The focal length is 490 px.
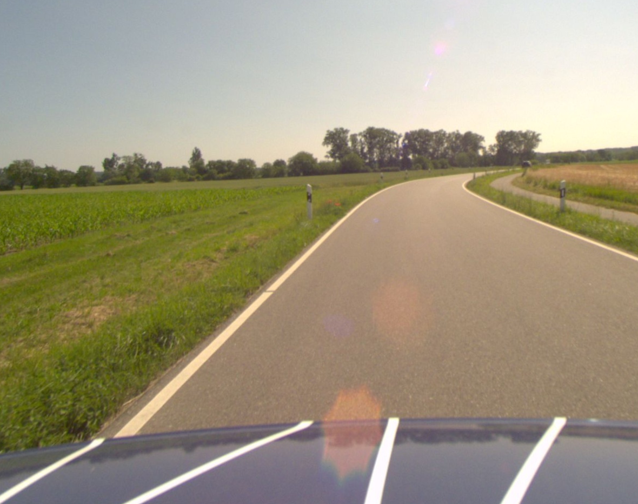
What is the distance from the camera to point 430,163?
59.5 metres

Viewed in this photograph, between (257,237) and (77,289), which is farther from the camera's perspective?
(257,237)

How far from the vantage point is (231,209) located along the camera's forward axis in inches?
1191

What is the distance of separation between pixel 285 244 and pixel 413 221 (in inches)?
214

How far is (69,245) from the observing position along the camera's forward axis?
1749cm

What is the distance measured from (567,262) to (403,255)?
2903 millimetres

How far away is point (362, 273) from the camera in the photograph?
8064 mm

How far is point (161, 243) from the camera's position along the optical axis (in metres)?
17.5

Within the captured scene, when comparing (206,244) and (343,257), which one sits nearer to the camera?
(343,257)

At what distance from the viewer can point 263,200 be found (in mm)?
36131

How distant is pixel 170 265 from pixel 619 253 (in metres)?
10.4

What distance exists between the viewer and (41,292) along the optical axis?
1138 centimetres

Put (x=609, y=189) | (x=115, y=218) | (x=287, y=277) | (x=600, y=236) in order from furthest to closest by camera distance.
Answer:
(x=115, y=218) → (x=609, y=189) → (x=600, y=236) → (x=287, y=277)

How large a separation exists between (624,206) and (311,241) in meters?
13.3

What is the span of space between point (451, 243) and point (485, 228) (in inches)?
99.0

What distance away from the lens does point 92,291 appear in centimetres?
1099

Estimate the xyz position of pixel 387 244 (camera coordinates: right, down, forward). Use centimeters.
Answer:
(155, -16, 1059)

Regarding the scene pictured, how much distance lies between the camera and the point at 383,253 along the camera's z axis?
9.55 metres

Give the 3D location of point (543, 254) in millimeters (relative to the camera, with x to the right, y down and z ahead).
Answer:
(4123, 84, 8538)

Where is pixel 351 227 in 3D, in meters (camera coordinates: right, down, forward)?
(1.00, -0.68, 13.75)

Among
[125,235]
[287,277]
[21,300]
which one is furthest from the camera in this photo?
[125,235]

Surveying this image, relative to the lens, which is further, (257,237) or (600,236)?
(257,237)

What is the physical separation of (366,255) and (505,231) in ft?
14.0
